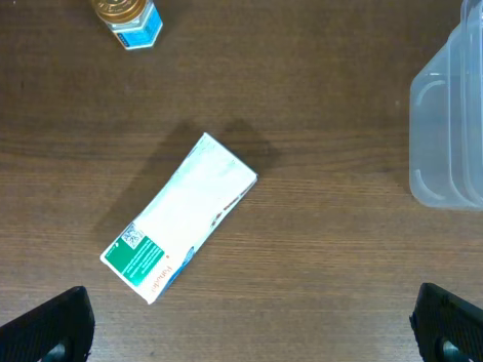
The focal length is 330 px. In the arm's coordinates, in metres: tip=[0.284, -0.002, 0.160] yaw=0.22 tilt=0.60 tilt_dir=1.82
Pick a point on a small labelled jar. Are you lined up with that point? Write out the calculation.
Small labelled jar: at (130, 18)
Going straight down, the gripper lands at: (259, 259)
Error right in the image ~ -0.097 m
Error up in the image ~ 0.180 m
Image right, in the arm's axes = (cos(yaw), sin(yaw)) = (cos(0.22), sin(0.22)) = (0.976, 0.218)
Image up, in the arm's axes = (-sin(yaw), cos(yaw)) = (-0.218, 0.976)
Move = error right * image right + error up * image up = -0.097 * (0.976, 0.218) + 0.180 * (-0.218, 0.976) = (-0.134, 0.155) m
Goal = tip + move = (0.284, -0.002) + (-0.134, 0.155) = (0.150, 0.153) m
Length of the move = sqrt((-0.134)**2 + 0.155**2) = 0.205 m
Lined up (within 0.02 m)? 0.205 >= 0.02, so no
